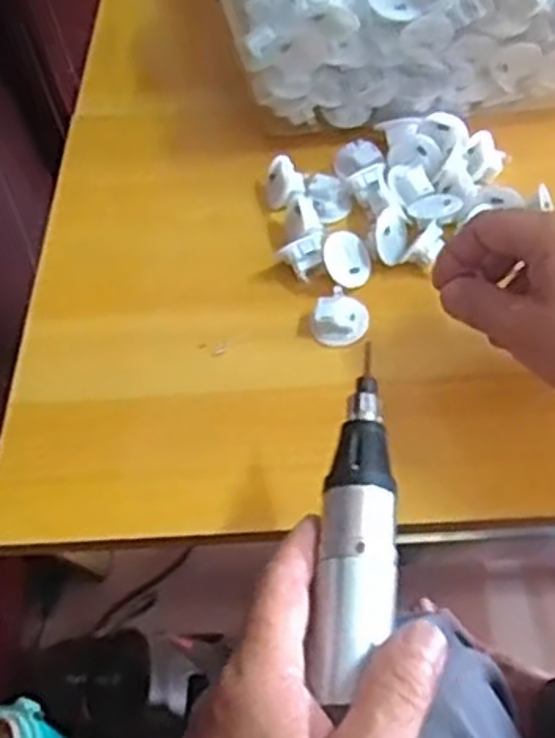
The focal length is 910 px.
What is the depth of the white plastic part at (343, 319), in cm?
51.6
